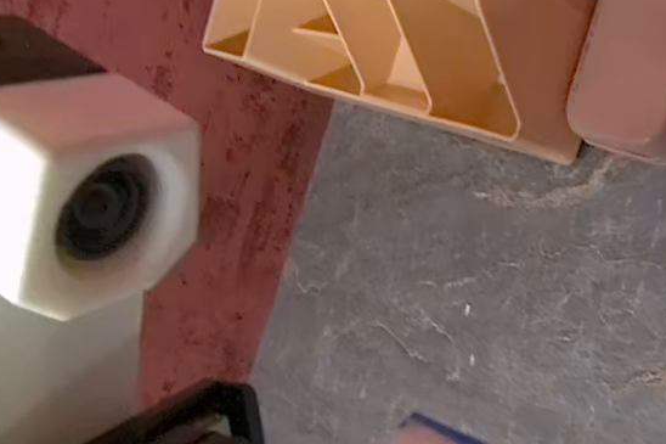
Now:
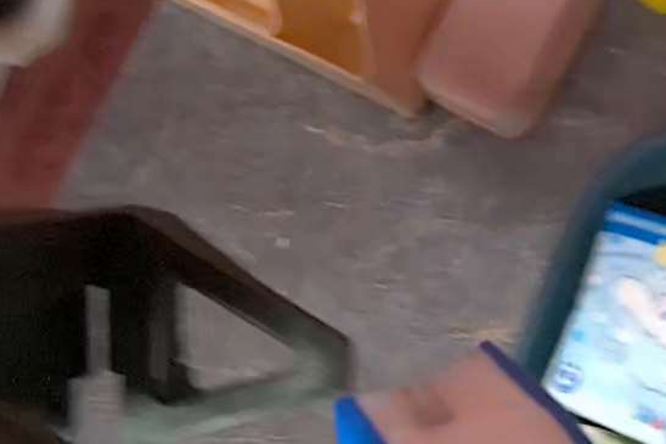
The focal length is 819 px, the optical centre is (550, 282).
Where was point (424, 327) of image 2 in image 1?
[611, 374]
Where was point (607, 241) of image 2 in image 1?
out of view
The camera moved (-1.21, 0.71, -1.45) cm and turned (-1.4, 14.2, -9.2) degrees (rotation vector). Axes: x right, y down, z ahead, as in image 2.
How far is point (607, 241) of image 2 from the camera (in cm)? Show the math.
Same point in image 1: out of view, so can't triangulate
Estimated depth ≈ 29.8 cm
